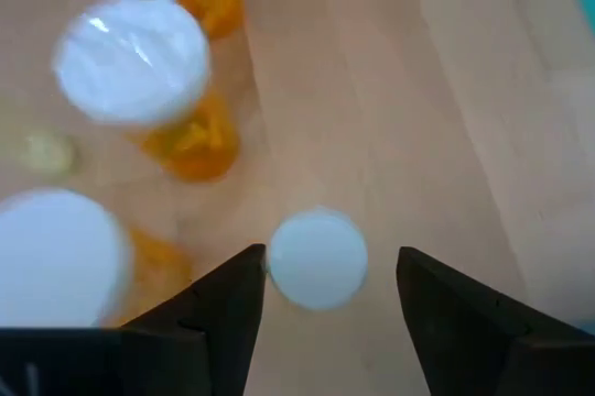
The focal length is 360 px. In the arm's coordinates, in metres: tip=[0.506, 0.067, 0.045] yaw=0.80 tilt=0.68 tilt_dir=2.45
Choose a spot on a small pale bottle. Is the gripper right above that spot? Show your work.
Small pale bottle: pixel (320, 259)
Where the gripper would land: (333, 263)
Gap right in the image ≈ -0.004 m
Gap up in the image ≈ -0.001 m
Image right, in the arm's axes = (cos(yaw), sin(yaw)) = (cos(0.80), sin(0.80)) = (0.697, 0.717)
Image up, in the arm's axes = (-sin(yaw), cos(yaw)) = (-0.717, 0.697)
Move = gap right · image right + gap up · image up = -0.004 · (0.697, 0.717) + (-0.001) · (-0.717, 0.697) = (-0.002, -0.004) m
Target = tip + move = (0.506, 0.067) + (-0.002, -0.004) = (0.504, 0.063) m
Length of the move = √((-0.002)² + (-0.004)²) = 0.004 m
Lined up (within 0.02 m)? 0.004 < 0.02, so yes
